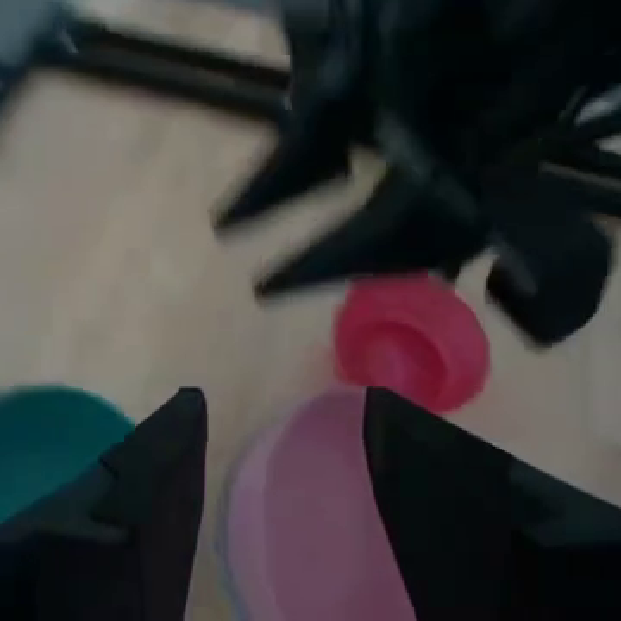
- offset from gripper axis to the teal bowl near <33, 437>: 15cm to the left; 15cm down
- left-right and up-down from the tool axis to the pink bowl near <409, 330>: 13cm to the right; 12cm down
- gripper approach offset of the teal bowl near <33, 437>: 22cm
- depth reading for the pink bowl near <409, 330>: 48cm
